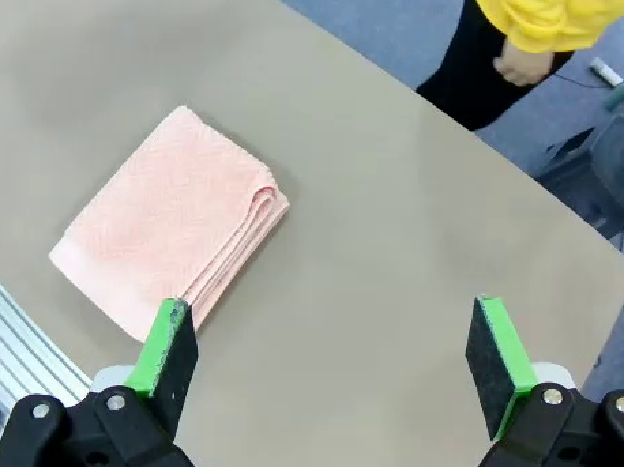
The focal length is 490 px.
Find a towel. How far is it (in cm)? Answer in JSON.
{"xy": [173, 219], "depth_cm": 57.9}
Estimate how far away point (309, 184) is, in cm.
66.3
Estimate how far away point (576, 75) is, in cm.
179.3
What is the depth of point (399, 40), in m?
1.770
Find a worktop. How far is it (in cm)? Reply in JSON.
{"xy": [421, 243], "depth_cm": 64.8}
